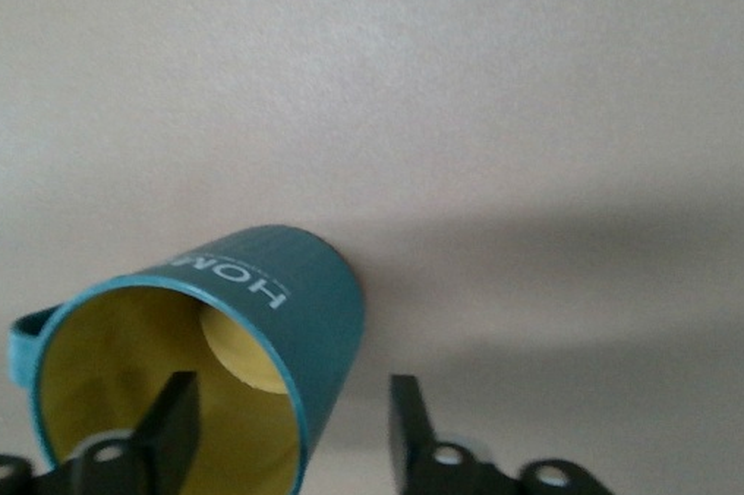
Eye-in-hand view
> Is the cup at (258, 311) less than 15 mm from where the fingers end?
nope
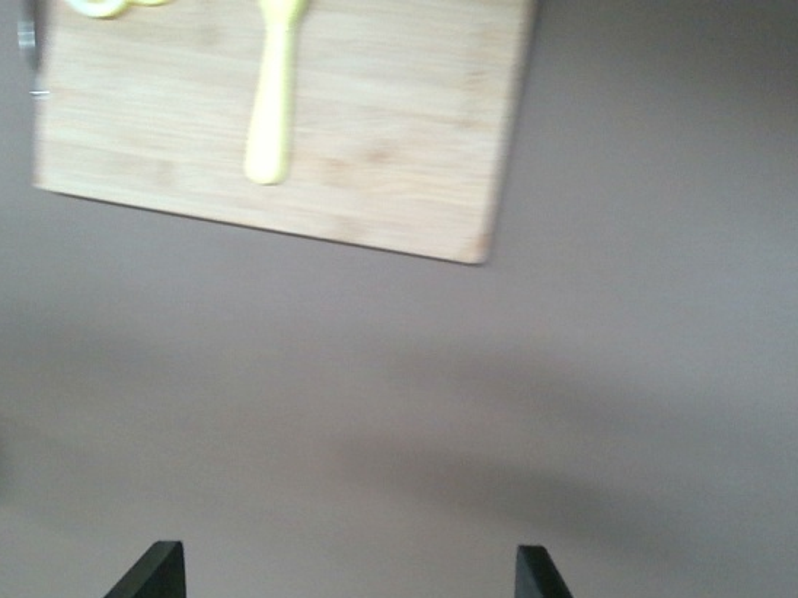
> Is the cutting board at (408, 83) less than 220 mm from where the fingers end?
nope
